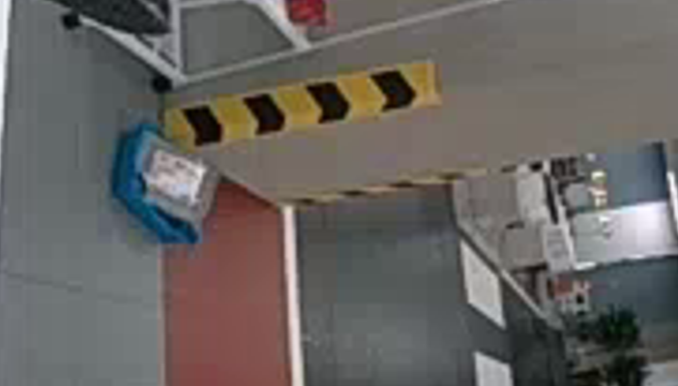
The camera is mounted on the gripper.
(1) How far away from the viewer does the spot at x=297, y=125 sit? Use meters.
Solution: 2.361 m
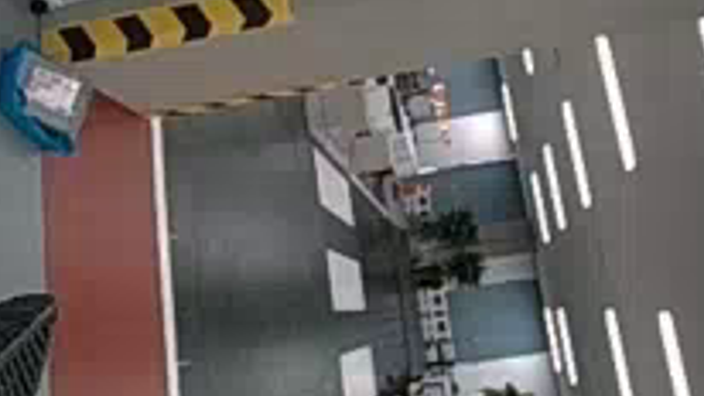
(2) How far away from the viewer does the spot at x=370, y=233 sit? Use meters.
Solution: 10.091 m
